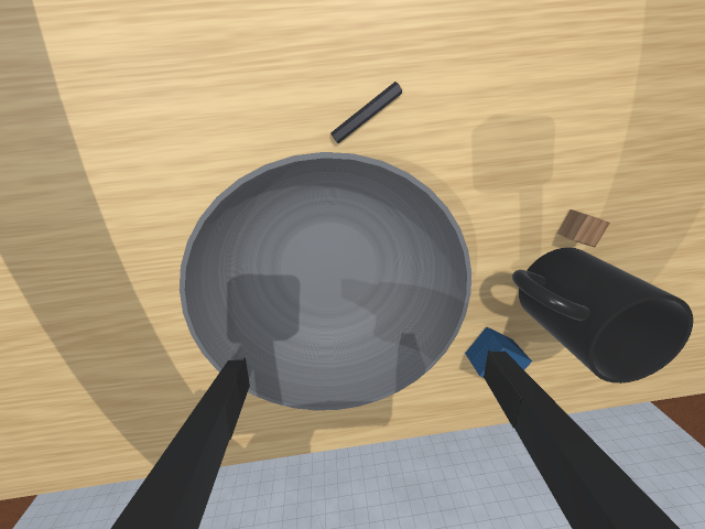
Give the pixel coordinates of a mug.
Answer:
[599,301]

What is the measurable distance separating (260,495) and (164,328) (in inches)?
19.78

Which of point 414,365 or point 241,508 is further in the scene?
point 241,508

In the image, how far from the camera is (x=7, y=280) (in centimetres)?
24.0

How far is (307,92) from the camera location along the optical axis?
211mm

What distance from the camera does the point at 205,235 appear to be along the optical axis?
0.195 m

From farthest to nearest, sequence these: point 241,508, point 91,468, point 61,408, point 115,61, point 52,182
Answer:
point 241,508
point 91,468
point 61,408
point 52,182
point 115,61

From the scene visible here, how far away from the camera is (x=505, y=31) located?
20.8 centimetres

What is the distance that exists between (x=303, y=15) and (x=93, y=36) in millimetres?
120

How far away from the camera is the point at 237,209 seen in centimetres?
20.4

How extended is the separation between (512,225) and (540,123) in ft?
0.242

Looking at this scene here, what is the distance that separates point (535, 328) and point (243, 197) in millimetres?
275

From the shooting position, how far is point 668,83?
9.05 inches

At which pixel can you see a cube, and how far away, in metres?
[495, 344], 0.279 metres

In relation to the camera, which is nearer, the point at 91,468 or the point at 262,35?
the point at 262,35

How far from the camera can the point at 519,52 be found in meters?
0.214

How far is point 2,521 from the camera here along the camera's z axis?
4.580 ft

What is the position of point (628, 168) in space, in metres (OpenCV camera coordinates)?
(0.209, -0.073, 0.252)

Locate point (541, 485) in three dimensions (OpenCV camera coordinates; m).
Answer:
(0.329, 0.385, 0.579)

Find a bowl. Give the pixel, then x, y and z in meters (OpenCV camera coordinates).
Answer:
[326,280], at (-0.020, 0.013, 0.260)
